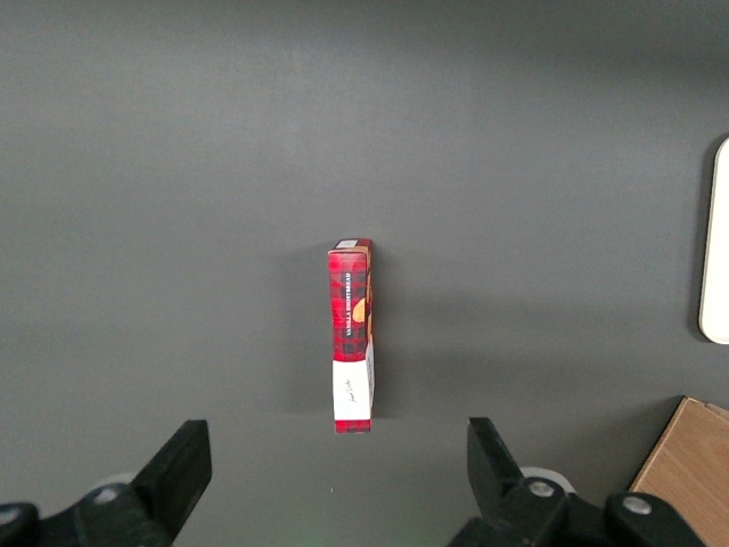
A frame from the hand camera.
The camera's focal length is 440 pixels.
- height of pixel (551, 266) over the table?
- 0.000 m.
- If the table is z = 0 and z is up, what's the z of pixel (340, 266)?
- 0.120 m.
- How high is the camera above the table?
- 0.560 m.
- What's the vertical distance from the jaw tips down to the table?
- 0.411 m.
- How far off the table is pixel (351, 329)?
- 0.110 m.
